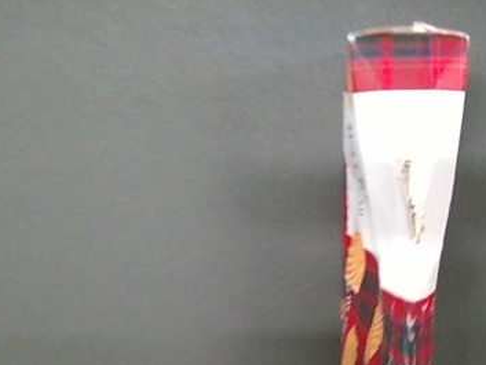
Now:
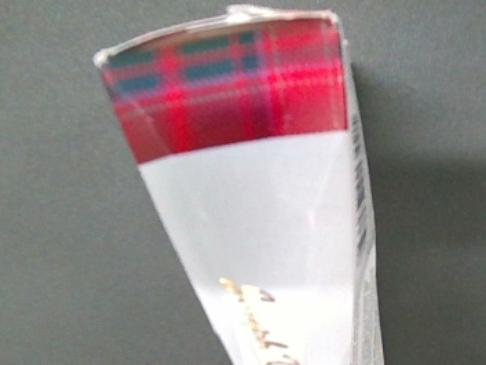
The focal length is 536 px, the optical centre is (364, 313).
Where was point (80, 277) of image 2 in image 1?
[234, 197]
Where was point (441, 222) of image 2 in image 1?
[478, 164]
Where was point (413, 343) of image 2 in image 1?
[456, 249]
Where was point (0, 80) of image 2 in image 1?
[196, 63]
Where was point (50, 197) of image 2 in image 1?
[219, 141]
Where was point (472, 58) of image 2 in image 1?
out of view
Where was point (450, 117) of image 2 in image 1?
out of view
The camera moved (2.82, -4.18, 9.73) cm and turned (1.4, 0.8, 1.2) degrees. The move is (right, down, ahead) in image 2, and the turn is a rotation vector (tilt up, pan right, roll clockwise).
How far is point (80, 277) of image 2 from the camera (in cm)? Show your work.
Same point in image 1: (234, 197)
Lens distortion: small
With the camera's turn undone = (234, 197) rotated by (-1.4, -0.8, -1.2) degrees = (224, 213)
Disparity in x = 224 - 80 = 144 px
Pixels from centre = 224 - 364 = -140 px
Depth = (focal length * move right - pixels from centre * move ahead) / disparity = (536 * 2.82 - (-140) * 9.73) / 144 = (1511.52 - (-1362.2)) / 144 = 2873.72 / 144 = 20.0 cm
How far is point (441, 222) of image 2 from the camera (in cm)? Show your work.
Same point in image 1: (478, 164)
Lens distortion: small
With the camera's turn undone = (478, 164) rotated by (-1.4, -0.8, -1.2) degrees = (467, 176)
Disparity in y = 176 - 222 = -46 px
Pixels from centre = 176 - 313 = -137 px
Depth = (focal length * move down - pixels from centre * move ahead) / disparity = (536 * (-4.18) - (-137) * 9.73) / (-46) = (-2240.48 - (-1333.01)) / (-46) = -907.47 / (-46) = 19.7 cm
